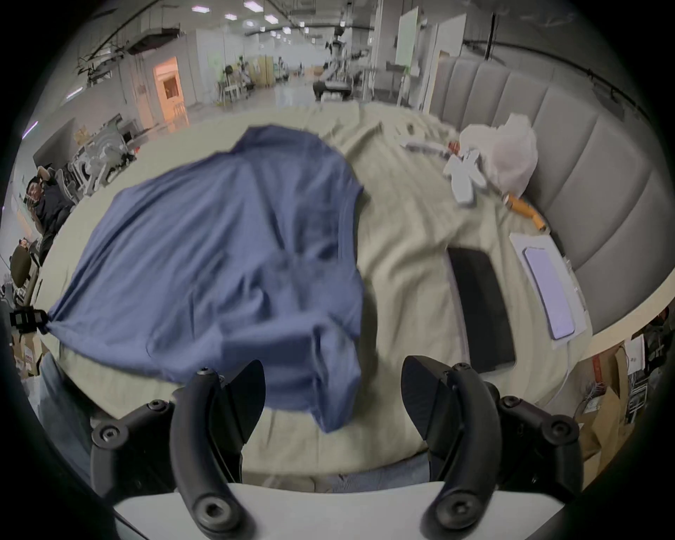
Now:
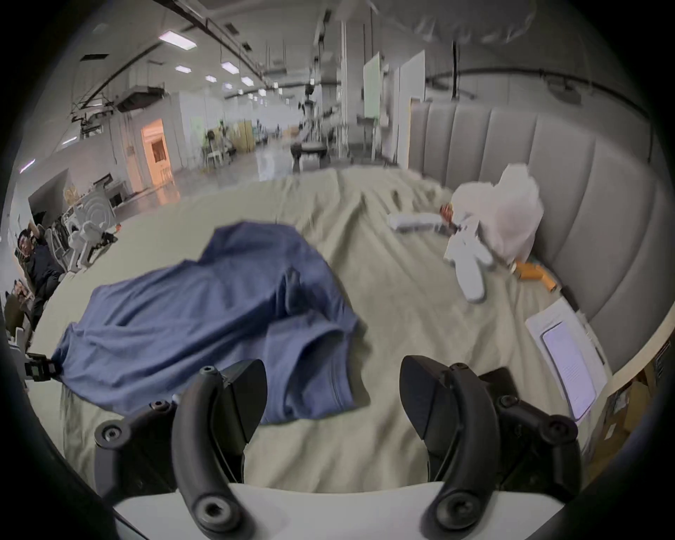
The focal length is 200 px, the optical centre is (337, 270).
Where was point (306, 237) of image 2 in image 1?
[326, 140]
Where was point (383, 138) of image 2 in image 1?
[411, 88]
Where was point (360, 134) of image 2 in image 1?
[388, 80]
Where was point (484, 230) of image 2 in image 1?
[483, 161]
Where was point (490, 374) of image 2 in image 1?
[472, 252]
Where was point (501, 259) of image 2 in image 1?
[496, 189]
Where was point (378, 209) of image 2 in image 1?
[393, 133]
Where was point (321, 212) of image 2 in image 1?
[341, 128]
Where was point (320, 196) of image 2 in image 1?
[341, 118]
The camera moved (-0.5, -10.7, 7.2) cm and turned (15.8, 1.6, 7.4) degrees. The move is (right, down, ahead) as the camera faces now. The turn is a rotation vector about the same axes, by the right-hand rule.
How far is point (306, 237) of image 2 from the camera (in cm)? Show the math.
Match in image 1: (326, 140)
Lens distortion: too large to triangulate
Depth by eye ≈ 40.0 cm
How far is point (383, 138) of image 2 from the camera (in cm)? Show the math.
Match in image 1: (411, 88)
Lens distortion: too large to triangulate
Depth by eye ≈ 326.6 cm
